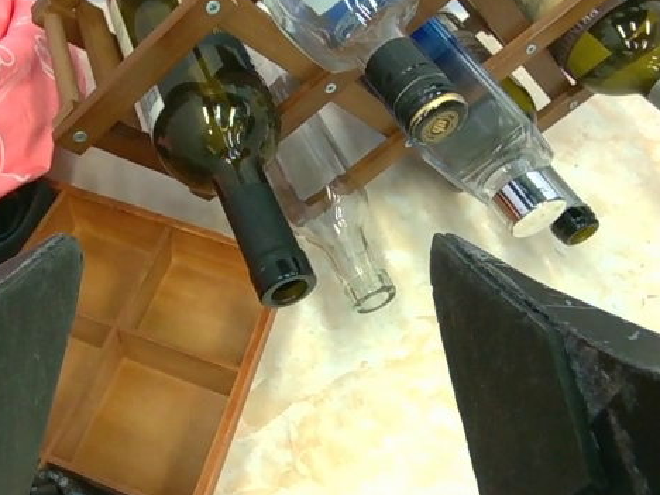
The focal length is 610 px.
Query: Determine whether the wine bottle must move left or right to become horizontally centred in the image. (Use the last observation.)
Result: left
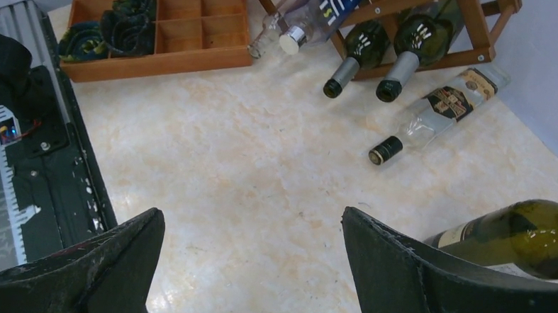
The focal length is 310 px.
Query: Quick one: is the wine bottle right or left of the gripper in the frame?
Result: right
